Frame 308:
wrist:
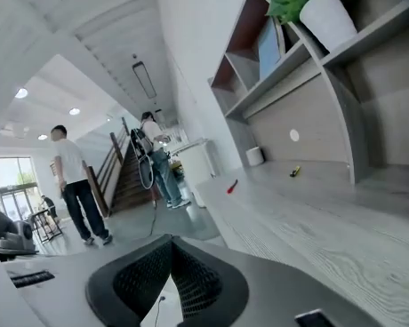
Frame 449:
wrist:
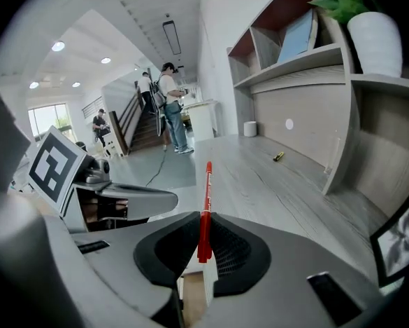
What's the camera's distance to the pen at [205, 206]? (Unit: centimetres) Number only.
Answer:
12.3
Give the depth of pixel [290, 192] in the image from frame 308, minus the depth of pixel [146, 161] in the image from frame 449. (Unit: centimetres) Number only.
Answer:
-157.8
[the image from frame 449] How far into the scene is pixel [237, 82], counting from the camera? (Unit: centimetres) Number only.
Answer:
54.3
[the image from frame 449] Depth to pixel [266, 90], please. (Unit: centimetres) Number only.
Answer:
43.6
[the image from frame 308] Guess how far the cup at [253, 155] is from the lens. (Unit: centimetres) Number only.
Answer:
77.2
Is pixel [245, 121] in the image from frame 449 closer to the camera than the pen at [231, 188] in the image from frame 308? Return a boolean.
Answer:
False
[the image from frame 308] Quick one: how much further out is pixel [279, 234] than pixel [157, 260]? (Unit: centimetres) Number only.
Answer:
15.1
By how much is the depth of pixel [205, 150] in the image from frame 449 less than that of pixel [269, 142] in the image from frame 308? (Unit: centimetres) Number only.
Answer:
14.6
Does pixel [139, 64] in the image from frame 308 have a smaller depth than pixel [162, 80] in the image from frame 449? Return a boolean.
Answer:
False
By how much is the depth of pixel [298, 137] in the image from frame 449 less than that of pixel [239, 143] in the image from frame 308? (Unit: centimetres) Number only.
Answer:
47.3
